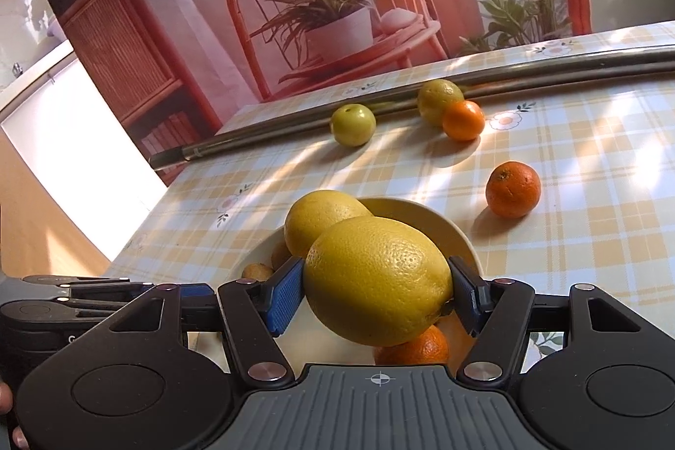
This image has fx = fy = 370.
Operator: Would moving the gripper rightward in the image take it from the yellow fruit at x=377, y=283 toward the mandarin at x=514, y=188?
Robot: yes
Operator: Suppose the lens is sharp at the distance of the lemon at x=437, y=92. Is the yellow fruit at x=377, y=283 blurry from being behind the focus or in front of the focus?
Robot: in front of the focus
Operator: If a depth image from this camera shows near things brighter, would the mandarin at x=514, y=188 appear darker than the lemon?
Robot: no
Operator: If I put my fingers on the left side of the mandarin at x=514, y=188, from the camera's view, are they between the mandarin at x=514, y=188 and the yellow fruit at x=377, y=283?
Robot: yes
